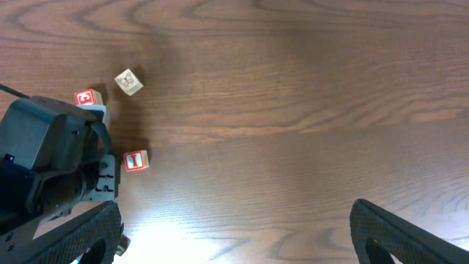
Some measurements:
**Question:** How far do I need to slide sideways to line up with the cube at 86,96? Tell me briefly.
**Answer:** Maybe 0.244 m to the left.

**Question:** How far do I need to slide sideways to line up with the block at 129,83? Tell me briefly.
**Answer:** Maybe 0.176 m to the left.

**Question:** Estimate how much forward motion is left before the fingertips draw level with the block at 129,83. Tell me briefly.
**Answer:** 0.324 m in the pointing direction.

